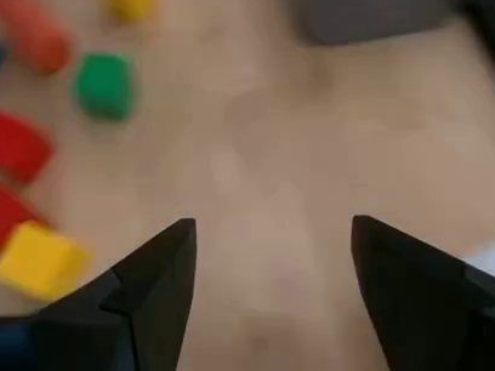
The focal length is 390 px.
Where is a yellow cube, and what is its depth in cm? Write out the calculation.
Location: (41, 262)
Opposite edges: (4, 245), (77, 281)
Span in pixels = √((77 − 4)² + (281 − 245)²) = 81 px
Actual span ≈ 4.0 cm
Distance = focal length × actual span ÷ span in pixels = 390 × 4.0 ÷ 81 = 19.3 cm
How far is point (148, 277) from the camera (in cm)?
7.1
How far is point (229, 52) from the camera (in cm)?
27.9
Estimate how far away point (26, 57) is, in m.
0.275
